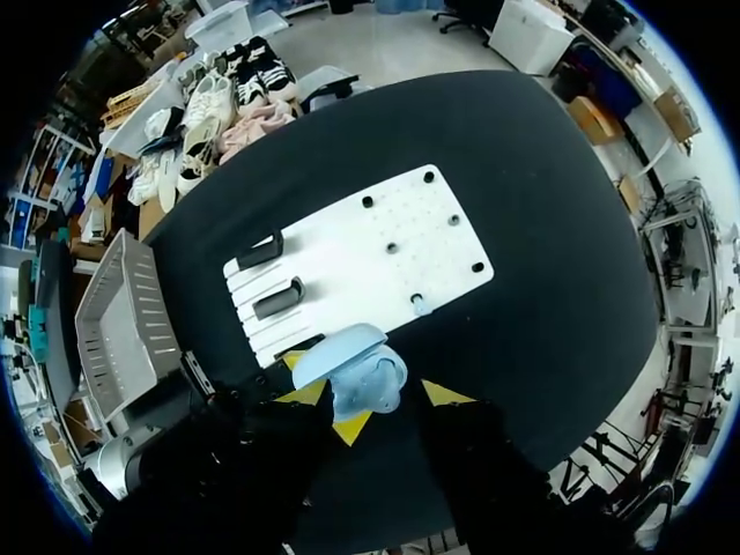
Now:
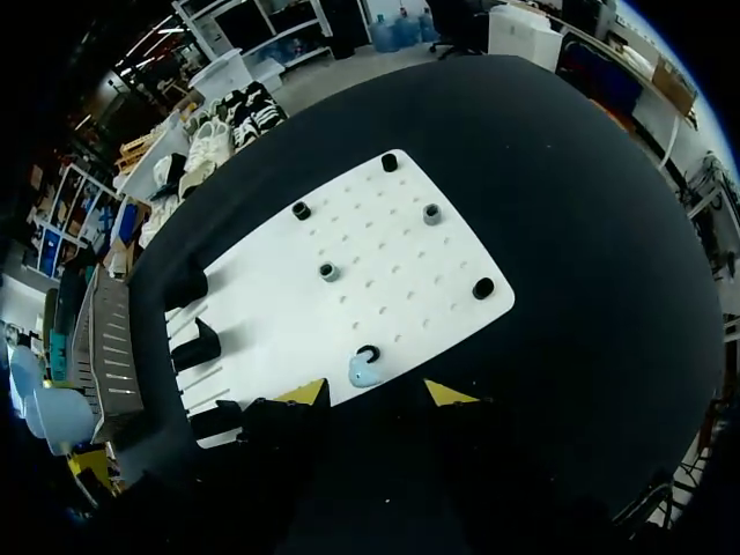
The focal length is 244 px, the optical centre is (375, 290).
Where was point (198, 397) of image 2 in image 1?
[273, 337]
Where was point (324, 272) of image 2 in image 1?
[389, 247]
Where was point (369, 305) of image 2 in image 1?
[414, 270]
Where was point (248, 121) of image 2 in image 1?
[254, 80]
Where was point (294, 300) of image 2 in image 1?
[364, 263]
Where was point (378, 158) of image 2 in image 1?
[420, 171]
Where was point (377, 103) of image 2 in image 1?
[413, 113]
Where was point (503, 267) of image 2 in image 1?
[490, 257]
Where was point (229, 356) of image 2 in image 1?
[309, 303]
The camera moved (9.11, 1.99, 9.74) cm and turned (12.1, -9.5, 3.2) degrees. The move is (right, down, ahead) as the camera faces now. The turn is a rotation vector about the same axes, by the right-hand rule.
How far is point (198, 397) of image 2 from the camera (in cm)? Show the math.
Same point in image 1: (273, 337)
Lens distortion: too large to triangulate
Depth by eye ≈ 16.7 cm
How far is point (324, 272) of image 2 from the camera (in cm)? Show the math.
Same point in image 1: (389, 247)
Lens distortion: small
Without the rotation = (389, 247) rotated by (-12.1, 9.5, -3.2) degrees = (429, 297)
Shift in x = 429 - 324 = 105 px
Pixels from centre = 429 - 375 = 54 px
Depth = (focal length · move right - pixels from centre · move ahead) / shift = (244 · 9.11 - 54 · 9.74) / 105 = (2222.84 - 525.96) / 105 = 1696.88 / 105 = 16.2 cm
